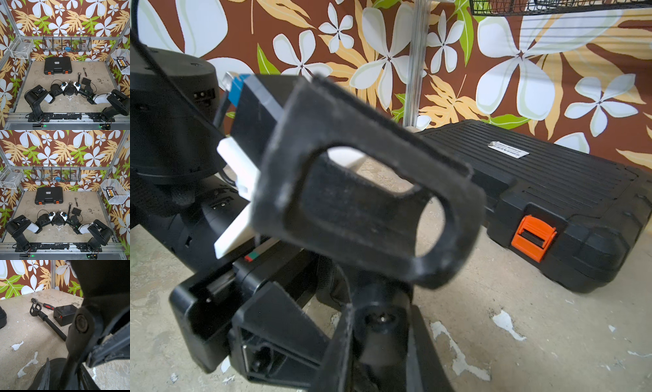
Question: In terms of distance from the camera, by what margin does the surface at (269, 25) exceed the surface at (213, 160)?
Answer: ~34.0 centimeters

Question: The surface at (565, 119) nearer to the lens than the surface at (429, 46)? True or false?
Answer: true

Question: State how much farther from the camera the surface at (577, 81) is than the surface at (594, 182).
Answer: ~9.6 centimeters

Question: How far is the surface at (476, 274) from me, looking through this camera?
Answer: ~29.1 centimeters

